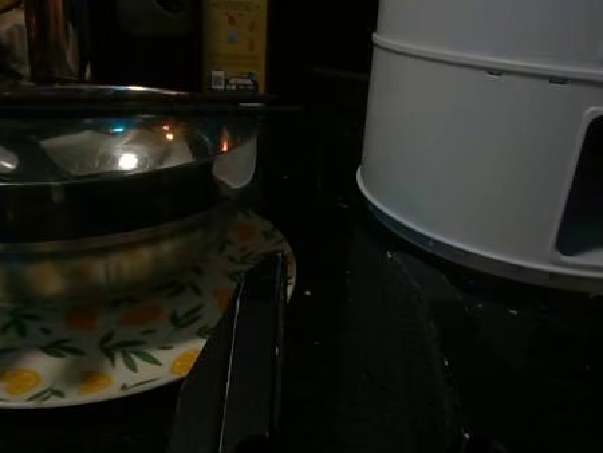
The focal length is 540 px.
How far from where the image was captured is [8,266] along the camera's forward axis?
20.2 centimetres

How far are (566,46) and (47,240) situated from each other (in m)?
0.238

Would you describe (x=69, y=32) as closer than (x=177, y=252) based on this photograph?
No

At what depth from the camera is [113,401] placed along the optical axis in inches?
7.82

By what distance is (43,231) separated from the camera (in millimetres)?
194

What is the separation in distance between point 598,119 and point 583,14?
2.07 inches

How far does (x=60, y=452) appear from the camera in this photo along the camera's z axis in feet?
0.590

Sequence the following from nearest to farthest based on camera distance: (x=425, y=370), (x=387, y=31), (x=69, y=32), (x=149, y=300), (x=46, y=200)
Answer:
(x=425, y=370), (x=46, y=200), (x=149, y=300), (x=387, y=31), (x=69, y=32)

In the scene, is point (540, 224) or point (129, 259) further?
point (540, 224)

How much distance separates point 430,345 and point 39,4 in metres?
0.515

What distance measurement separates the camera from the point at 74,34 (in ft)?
1.548

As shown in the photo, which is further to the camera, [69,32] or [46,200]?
[69,32]

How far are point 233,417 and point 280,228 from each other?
10.41 inches

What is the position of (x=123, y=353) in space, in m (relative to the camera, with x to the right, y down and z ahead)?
(-0.070, 0.050, 0.217)

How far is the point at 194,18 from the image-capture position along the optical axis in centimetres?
53.3

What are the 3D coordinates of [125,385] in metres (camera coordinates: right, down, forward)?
(-0.065, 0.058, 0.201)

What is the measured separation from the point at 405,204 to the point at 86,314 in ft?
0.611

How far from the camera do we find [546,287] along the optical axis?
29.4 centimetres

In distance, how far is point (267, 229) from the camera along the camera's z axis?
0.315 metres

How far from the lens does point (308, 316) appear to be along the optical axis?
25.7 centimetres

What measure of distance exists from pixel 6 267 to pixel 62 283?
21 mm

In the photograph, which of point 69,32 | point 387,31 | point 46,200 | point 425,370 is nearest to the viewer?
point 425,370

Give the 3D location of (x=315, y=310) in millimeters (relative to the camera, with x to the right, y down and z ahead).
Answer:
(7, 39, 262)
